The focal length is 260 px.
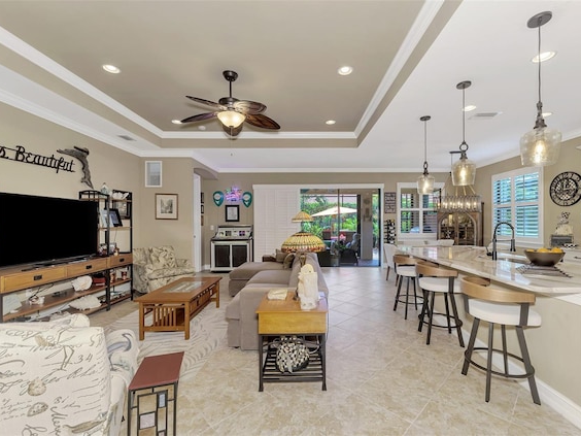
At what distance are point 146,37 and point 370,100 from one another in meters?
2.66

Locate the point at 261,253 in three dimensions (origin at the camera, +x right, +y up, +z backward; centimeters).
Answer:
(-80, -97, -739)

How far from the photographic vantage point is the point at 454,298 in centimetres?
301

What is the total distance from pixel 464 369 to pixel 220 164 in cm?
618

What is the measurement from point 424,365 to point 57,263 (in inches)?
174

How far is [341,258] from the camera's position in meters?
8.03

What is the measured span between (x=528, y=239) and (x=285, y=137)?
5.29 m

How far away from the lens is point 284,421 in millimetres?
1832

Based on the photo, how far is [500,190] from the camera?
602cm

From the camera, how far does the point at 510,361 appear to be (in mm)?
2264

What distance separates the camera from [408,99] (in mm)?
2956

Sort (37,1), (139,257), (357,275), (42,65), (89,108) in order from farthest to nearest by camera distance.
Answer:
(357,275) > (139,257) > (89,108) > (42,65) > (37,1)

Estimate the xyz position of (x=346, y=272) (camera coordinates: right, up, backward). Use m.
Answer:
(1.44, -1.38, -6.66)

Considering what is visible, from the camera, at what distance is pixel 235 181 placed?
7458 millimetres

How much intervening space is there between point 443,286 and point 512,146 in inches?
163

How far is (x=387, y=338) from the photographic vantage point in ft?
9.91

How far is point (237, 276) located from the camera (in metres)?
4.67

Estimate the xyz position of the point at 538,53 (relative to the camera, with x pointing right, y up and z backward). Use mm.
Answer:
(2053, 1365, -2090)

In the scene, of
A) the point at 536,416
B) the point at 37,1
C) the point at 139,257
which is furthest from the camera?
the point at 139,257

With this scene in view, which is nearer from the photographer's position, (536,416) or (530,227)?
(536,416)

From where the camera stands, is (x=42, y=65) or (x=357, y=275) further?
(x=357, y=275)

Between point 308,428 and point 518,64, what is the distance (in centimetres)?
342

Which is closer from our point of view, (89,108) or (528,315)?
(528,315)
